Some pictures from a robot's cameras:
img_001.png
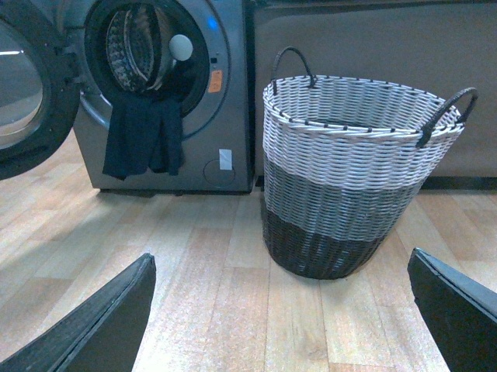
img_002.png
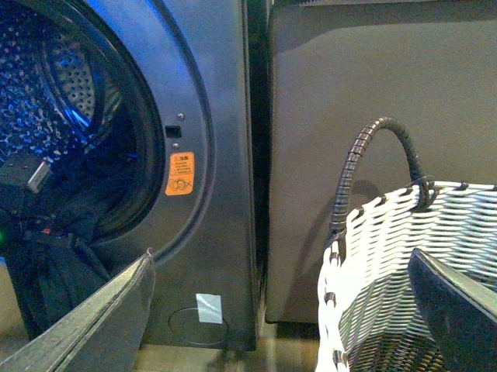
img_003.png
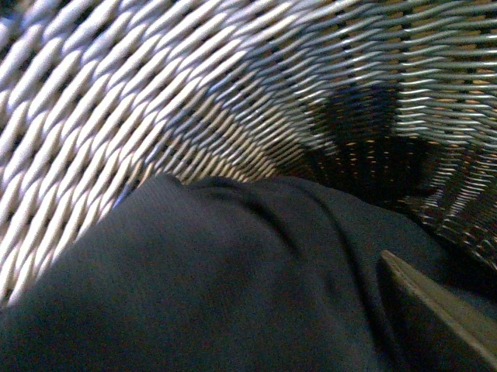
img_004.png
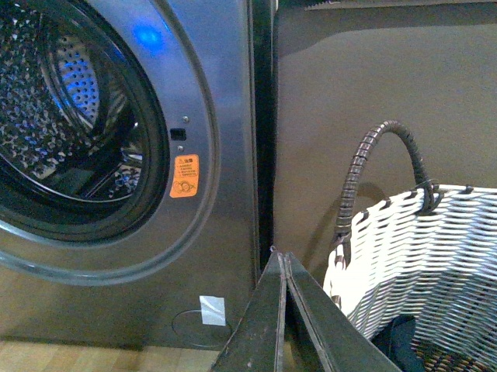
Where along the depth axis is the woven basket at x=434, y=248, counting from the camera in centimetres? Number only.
36.1
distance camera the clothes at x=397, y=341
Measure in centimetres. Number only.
42.4
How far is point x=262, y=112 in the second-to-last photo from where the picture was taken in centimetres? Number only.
24.1
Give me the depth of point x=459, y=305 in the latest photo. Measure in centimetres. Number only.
41.1
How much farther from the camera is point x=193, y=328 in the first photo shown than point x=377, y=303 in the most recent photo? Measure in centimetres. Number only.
30.7
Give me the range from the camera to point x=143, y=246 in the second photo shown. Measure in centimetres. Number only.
46.5
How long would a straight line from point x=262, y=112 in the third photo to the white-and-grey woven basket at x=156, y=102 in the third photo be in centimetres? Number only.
8.9
